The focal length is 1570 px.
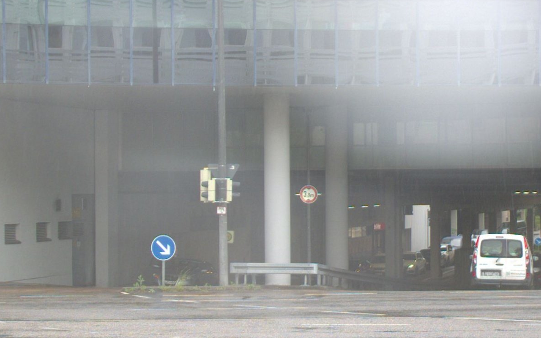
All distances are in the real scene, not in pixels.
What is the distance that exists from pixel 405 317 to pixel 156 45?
1649 centimetres

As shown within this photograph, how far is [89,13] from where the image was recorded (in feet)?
145

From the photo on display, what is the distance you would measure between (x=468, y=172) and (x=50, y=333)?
4640 cm

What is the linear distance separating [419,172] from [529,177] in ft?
15.0

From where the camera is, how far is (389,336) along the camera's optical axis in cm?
1895

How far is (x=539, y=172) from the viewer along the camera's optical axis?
64.6m

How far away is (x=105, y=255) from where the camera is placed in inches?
2292

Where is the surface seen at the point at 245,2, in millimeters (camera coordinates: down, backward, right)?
(-4769, -45207, -712)

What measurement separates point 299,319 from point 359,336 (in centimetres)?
350

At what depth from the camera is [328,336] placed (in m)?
19.1

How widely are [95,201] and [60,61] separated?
46.2 feet

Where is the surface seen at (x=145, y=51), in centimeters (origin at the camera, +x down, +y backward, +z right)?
(-333, -4460, -355)

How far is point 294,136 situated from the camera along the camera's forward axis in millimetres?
48524

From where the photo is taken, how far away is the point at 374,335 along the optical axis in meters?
19.0

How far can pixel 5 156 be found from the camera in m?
50.2

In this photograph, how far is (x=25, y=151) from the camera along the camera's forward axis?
51.6m

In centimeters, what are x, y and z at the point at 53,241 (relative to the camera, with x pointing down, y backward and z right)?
(247, -5365, -744)
